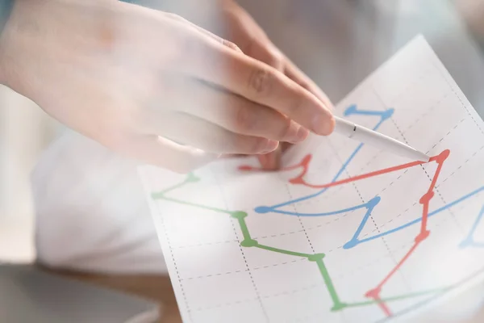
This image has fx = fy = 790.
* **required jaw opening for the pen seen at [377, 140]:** 0.8 cm
